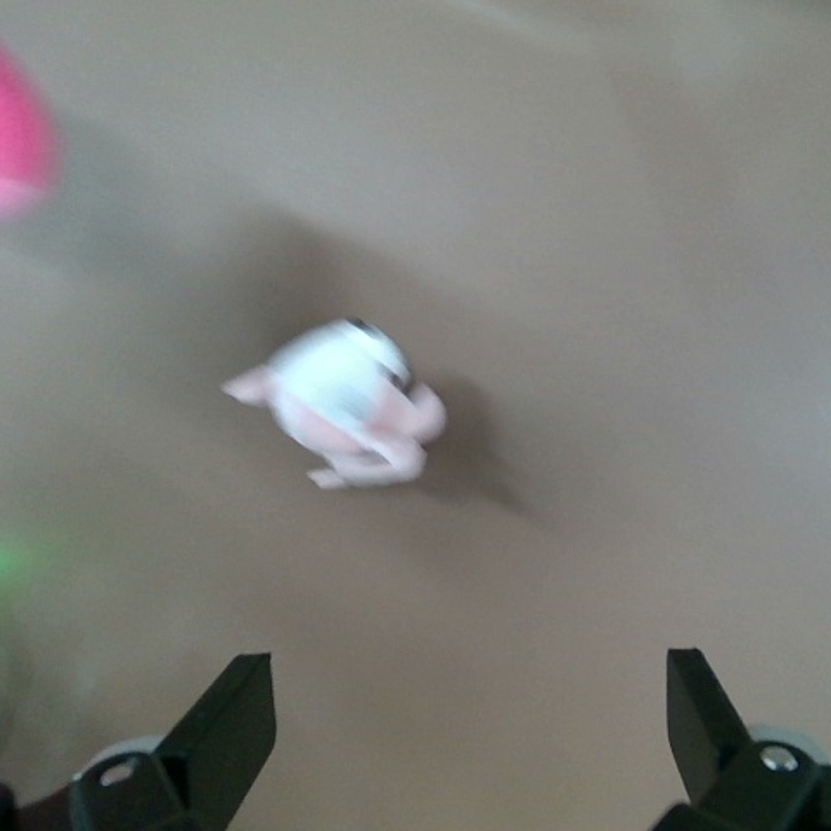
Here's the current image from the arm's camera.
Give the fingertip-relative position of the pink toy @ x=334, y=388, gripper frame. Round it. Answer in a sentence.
Head 5 inches left, 2 inches up and 15 inches forward.
